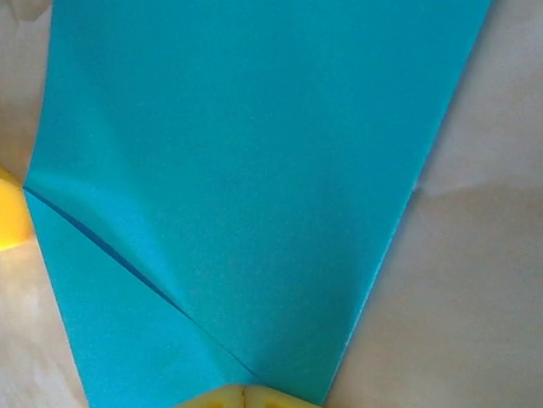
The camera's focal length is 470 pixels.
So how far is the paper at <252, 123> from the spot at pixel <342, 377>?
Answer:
47 millimetres.
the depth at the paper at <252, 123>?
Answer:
84 millimetres.
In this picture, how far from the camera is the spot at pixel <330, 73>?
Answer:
74 millimetres.
